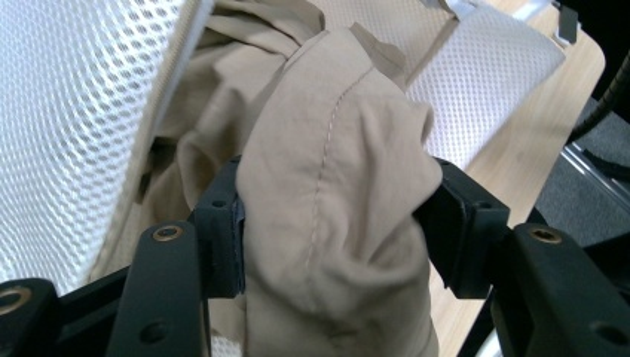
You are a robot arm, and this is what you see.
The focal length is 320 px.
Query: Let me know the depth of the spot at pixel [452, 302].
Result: roughly 242 millimeters
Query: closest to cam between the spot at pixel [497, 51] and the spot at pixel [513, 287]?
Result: the spot at pixel [513, 287]
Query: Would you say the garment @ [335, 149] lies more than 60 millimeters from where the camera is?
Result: yes
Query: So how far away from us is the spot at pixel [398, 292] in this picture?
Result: roughly 76 millimeters
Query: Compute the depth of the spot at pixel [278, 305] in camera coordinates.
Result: roughly 78 millimeters
